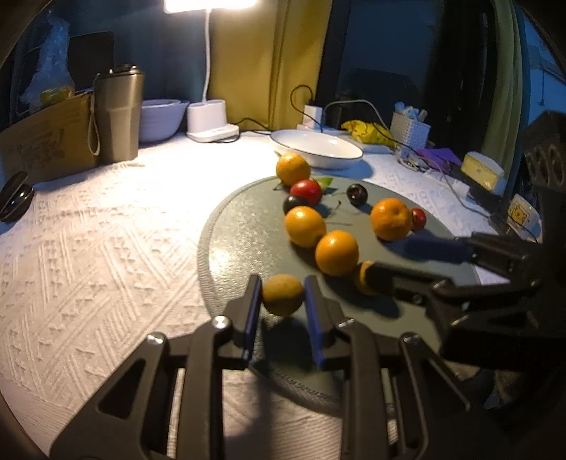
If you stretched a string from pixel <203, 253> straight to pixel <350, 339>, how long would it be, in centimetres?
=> 13.0
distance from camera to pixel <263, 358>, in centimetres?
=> 10.7
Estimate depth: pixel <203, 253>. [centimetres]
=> 16.4
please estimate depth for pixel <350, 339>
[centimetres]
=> 7.0
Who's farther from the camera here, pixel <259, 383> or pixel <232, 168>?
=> pixel <232, 168>
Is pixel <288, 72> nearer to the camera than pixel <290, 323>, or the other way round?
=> pixel <290, 323>
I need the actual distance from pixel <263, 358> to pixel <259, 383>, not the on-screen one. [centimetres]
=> 1.5
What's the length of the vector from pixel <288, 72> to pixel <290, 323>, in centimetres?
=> 53.7
